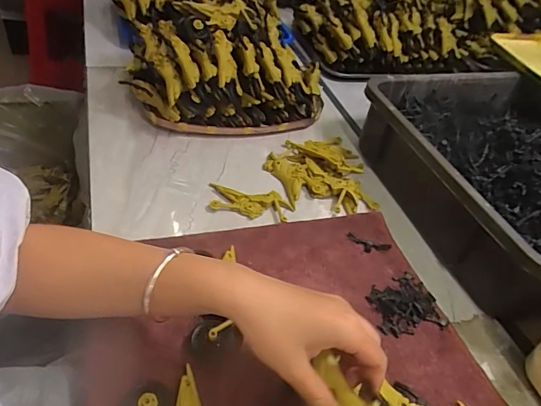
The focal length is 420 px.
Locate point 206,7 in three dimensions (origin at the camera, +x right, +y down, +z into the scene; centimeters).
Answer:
(-8.9, -27.0, 57.2)

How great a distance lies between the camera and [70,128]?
2.573ft

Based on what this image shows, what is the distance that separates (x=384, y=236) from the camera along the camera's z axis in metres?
0.492

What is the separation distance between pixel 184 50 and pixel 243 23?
102 millimetres

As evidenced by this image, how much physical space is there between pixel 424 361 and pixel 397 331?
3.3 centimetres

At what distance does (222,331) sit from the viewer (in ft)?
1.201

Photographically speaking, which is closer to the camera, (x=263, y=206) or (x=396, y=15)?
(x=263, y=206)

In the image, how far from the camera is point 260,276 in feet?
0.982

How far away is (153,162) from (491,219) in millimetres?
394

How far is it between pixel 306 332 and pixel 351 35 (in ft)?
2.079

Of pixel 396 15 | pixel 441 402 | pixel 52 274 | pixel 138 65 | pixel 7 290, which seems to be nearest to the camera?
pixel 7 290

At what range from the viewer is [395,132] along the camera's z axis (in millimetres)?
523

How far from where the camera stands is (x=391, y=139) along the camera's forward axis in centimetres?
53.6

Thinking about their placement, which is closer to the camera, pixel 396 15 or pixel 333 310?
pixel 333 310

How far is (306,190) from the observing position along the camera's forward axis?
0.537m

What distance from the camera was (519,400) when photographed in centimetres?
38.6

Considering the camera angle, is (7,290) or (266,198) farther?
(266,198)

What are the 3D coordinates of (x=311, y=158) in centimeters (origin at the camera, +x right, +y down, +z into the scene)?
(5.6, -6.1, 57.5)

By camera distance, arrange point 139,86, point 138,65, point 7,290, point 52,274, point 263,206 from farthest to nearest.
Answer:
point 138,65 > point 139,86 > point 263,206 > point 52,274 > point 7,290

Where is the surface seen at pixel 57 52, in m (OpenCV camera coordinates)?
(-0.861, -0.608, 1.637)

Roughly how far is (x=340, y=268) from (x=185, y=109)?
0.284 metres

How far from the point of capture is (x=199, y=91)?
548mm

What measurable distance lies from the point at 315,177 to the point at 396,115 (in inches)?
4.95
